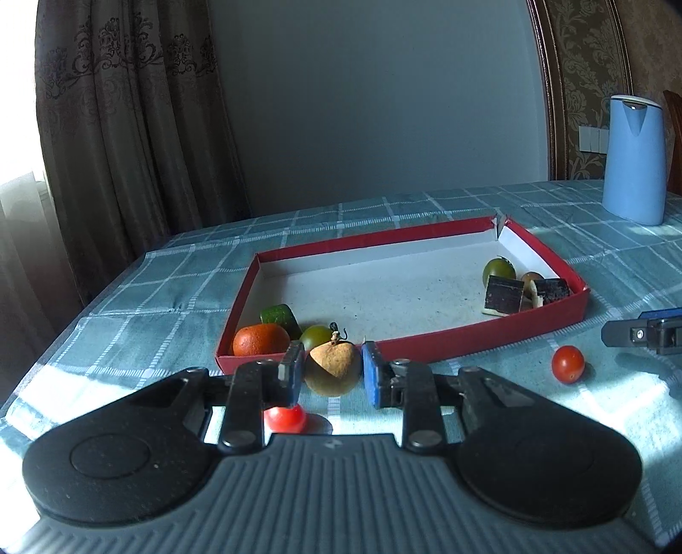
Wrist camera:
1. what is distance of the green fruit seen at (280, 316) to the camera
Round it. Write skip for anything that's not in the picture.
10 inches, roughly.
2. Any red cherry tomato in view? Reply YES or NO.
YES
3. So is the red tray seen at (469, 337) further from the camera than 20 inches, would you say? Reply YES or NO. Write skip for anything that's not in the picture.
NO
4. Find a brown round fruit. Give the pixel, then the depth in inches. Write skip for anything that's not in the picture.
(331, 369), 5 inches
